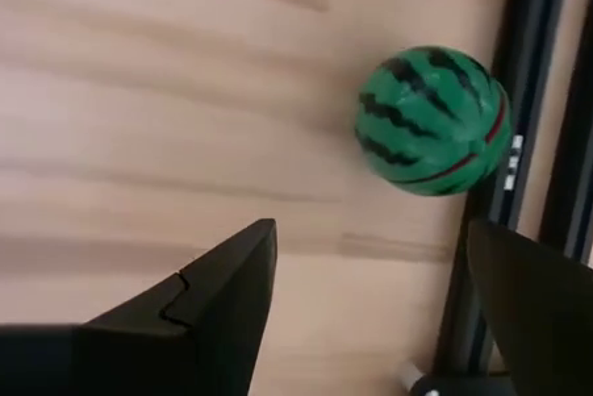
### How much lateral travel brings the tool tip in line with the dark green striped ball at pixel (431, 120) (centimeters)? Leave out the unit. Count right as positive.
2.3

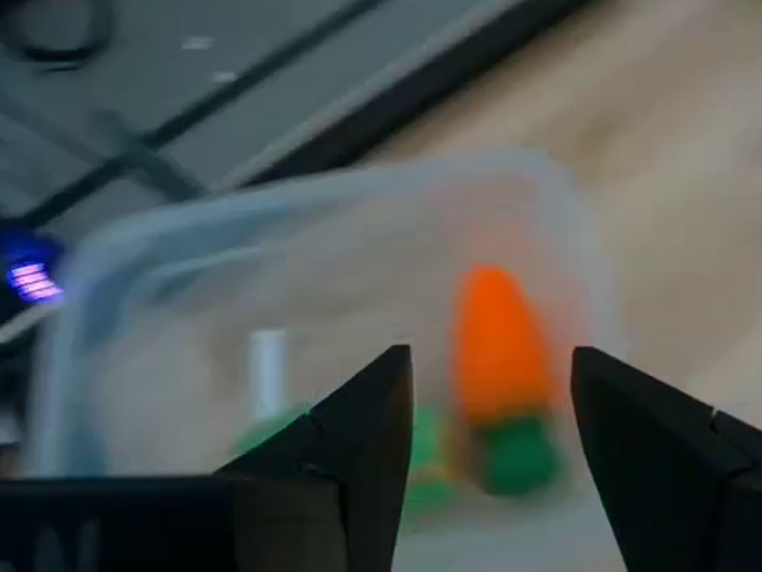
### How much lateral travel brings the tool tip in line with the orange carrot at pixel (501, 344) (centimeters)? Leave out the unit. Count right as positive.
1.0

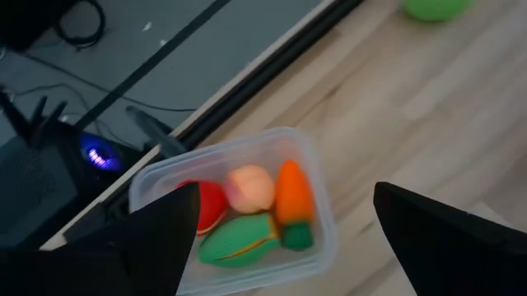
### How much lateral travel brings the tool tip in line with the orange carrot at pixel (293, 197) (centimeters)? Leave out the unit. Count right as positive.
1.8

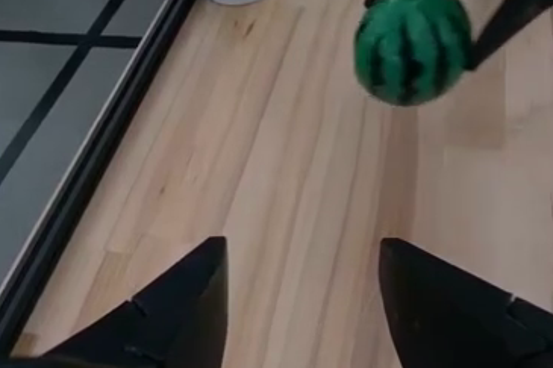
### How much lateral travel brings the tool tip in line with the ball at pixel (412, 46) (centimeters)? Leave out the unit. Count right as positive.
5.8

